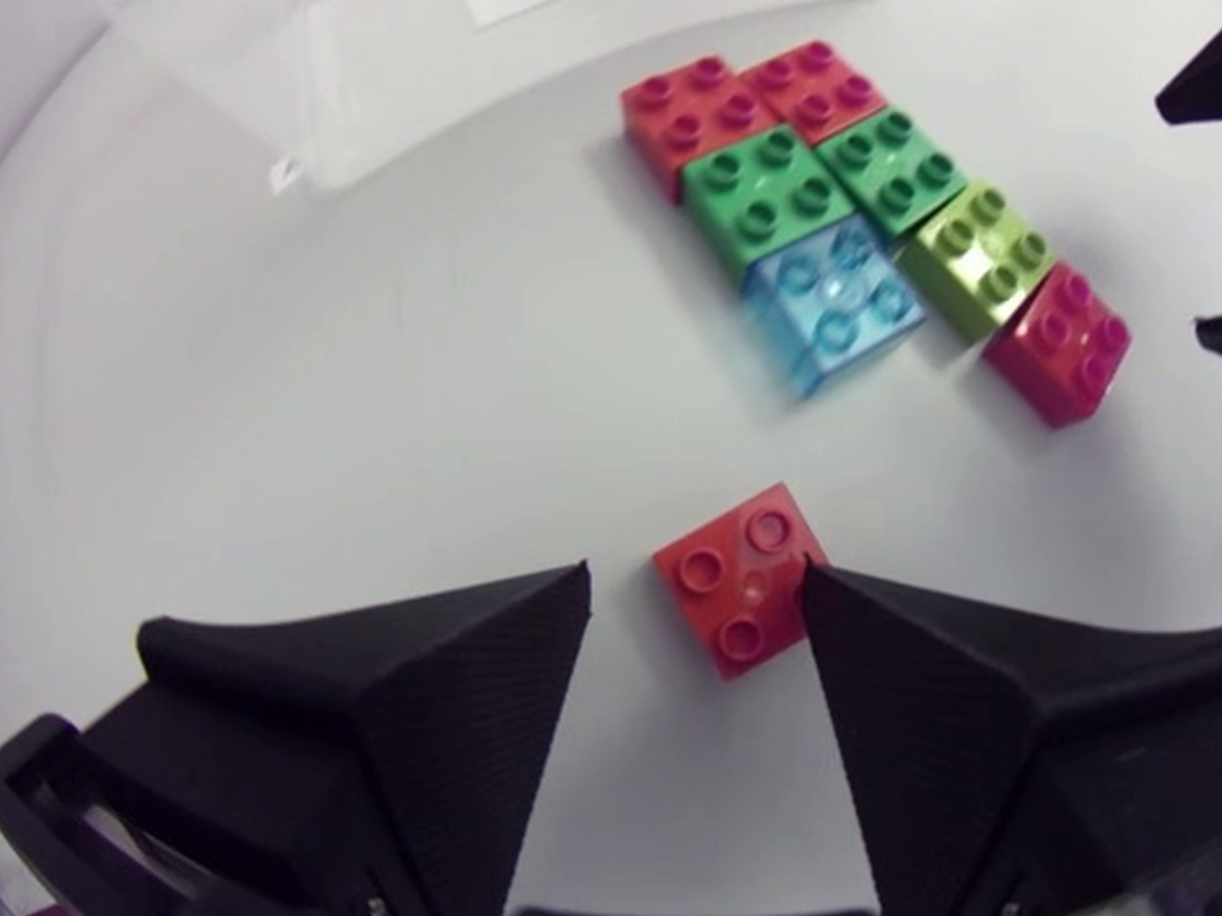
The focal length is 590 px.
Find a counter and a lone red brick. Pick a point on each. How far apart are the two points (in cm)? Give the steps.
Counter: pixel (278, 390), depth: about 14.3 cm
Lone red brick: pixel (740, 577), depth: about 11.7 cm
Gap across the image: about 13.9 cm
Depth gap = 14.3 - 11.7 = 2.6 cm
Total distance = sqrt(gap across the image^2 + depth gap^2) = sqrt(13.9^2 + 2.6^2) = 14.1 cm
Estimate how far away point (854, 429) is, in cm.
14.3
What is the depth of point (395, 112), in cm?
16.1
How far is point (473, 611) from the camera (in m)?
0.07
